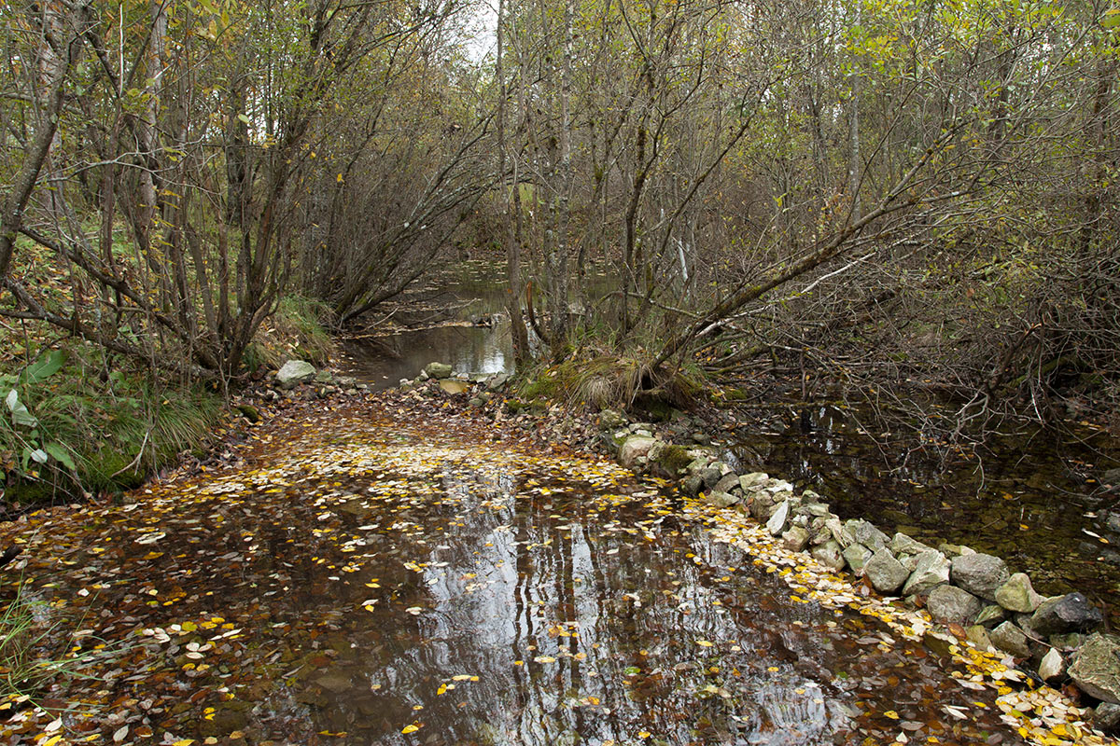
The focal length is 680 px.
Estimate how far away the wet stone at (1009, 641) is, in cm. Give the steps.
Edges: (993, 628), (1029, 656)
Actual size ≈ 25.2 cm
Size in pixels = √((1029 − 993)² + (656 − 628)²) = 46 px
Depth = focal length × actual size / size in pixels = 680 × 25.2 / 46 = 372.5 cm
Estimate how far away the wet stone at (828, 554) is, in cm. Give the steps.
Edges: (824, 541), (838, 570)
Actual size ≈ 22.9 cm
Size in pixels = √((838 − 824)² + (570 − 541)²) = 32 px
Depth = focal length × actual size / size in pixels = 680 × 22.9 / 32 = 486.6 cm
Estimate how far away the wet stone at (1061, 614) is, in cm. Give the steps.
Edges: (1029, 623), (1101, 615)
Actual size ≈ 39.7 cm
Size in pixels = √((1101 − 1029)² + (623 − 615)²) = 72 px
Depth = focal length × actual size / size in pixels = 680 × 39.7 / 72 = 374.9 cm
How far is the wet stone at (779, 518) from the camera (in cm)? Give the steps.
Edges: (788, 501), (770, 534)
Actual size ≈ 30.2 cm
Size in pixels = √((788 − 770)² + (534 − 501)²) = 38 px
Depth = focal length × actual size / size in pixels = 680 × 30.2 / 38 = 540.4 cm
